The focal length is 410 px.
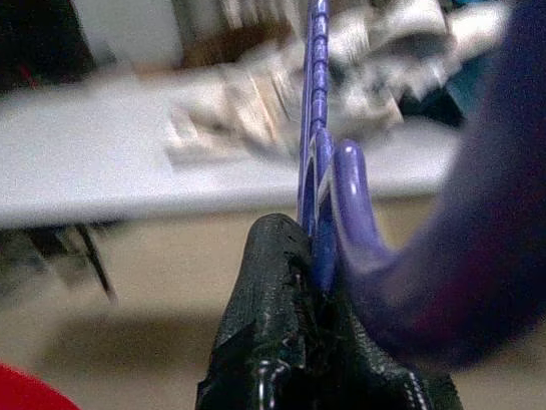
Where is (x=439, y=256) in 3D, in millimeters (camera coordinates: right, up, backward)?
(22, -7, -54)

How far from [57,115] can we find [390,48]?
0.649 meters

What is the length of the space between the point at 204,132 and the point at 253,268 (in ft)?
1.515

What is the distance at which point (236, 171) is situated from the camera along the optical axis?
1.472 feet

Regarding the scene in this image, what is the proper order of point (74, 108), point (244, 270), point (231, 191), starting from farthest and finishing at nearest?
point (74, 108)
point (231, 191)
point (244, 270)

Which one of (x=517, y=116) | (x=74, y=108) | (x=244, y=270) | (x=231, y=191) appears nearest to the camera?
(x=517, y=116)

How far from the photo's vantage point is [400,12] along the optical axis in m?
0.448

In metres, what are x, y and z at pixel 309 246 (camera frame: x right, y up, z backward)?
(0.007, -0.008, -0.080)

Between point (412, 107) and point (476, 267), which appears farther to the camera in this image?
point (412, 107)

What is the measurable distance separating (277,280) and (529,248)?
0.117 feet

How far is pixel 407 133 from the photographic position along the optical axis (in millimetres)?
484

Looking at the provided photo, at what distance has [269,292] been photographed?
6.3cm

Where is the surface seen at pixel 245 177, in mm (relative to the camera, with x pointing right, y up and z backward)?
(-29, 29, -432)

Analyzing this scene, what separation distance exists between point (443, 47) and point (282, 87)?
0.675 feet

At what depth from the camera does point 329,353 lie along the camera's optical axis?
0.203 ft

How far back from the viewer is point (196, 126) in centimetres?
51.7

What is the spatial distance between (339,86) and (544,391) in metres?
0.842

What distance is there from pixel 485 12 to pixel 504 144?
61.1 centimetres

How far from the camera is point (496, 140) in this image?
0.047m

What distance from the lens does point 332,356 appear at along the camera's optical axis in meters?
0.062

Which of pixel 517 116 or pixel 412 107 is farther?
pixel 412 107

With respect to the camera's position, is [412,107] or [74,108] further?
[74,108]

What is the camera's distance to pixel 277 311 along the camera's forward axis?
0.061 m
